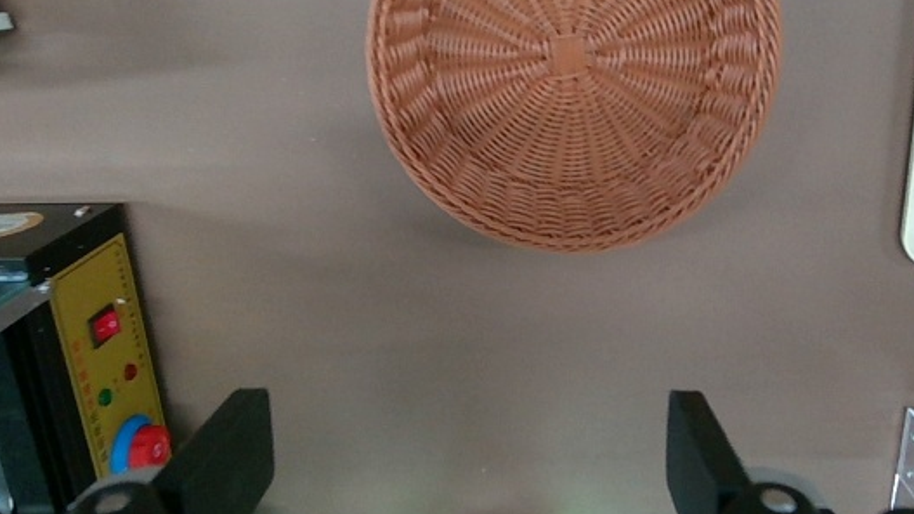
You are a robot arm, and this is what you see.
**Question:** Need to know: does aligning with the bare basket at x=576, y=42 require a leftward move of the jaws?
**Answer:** No.

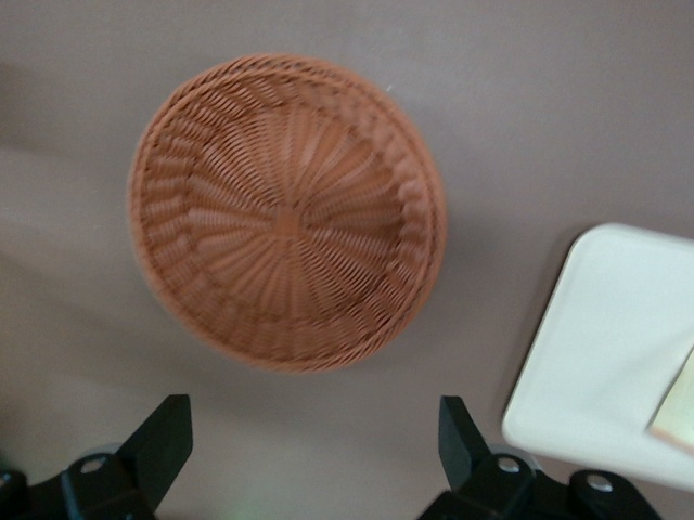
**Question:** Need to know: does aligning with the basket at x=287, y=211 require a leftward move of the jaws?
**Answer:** Yes.

